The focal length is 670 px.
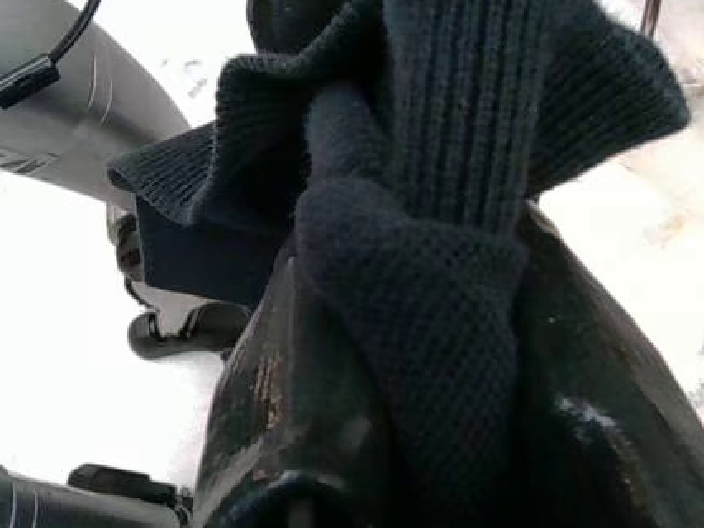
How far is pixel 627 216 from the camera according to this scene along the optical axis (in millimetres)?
917

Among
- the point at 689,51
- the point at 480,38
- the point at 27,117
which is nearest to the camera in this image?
the point at 480,38

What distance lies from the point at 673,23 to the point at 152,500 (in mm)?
1017

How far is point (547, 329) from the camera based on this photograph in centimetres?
6.1

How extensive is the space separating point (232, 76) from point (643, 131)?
47mm

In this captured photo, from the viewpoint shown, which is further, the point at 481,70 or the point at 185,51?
the point at 185,51

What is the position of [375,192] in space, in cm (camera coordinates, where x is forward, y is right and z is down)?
(6.1, 0.2, -0.7)

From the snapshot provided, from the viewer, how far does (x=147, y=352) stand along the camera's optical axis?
2.619 ft

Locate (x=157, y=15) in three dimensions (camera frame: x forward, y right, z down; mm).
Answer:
(1002, -293, -374)

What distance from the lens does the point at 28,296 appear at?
2.781 ft

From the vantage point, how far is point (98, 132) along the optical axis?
0.35m

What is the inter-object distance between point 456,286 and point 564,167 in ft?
0.07

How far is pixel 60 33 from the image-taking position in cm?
31.2

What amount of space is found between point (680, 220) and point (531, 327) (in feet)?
3.16

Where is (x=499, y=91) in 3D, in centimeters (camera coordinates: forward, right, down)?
(5.7, 1.3, -1.5)

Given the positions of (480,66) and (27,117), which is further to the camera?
(27,117)

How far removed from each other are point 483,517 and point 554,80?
0.04 m

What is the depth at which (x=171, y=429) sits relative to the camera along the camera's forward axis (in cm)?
78.4

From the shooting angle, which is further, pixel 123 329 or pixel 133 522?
pixel 123 329

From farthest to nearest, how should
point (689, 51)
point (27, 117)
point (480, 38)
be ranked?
point (689, 51)
point (27, 117)
point (480, 38)

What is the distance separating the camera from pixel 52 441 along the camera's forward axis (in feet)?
2.54

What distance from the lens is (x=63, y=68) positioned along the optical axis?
317 mm

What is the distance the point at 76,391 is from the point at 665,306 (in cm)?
75.9
